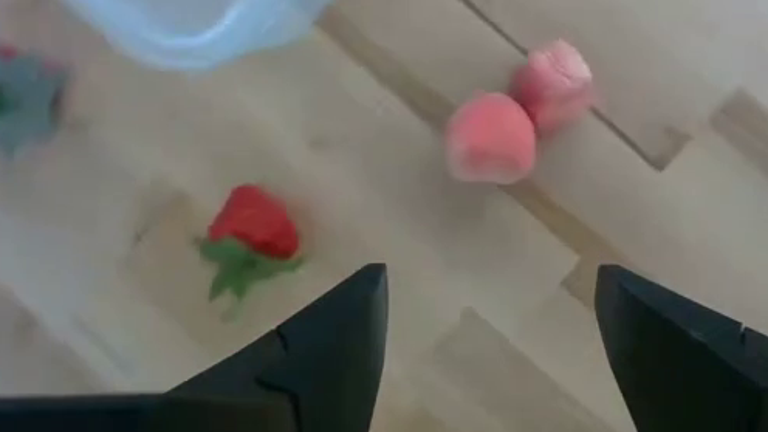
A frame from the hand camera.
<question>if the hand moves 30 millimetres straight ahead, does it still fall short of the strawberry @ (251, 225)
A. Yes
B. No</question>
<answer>A</answer>
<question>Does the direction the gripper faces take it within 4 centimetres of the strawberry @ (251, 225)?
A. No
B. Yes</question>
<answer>A</answer>
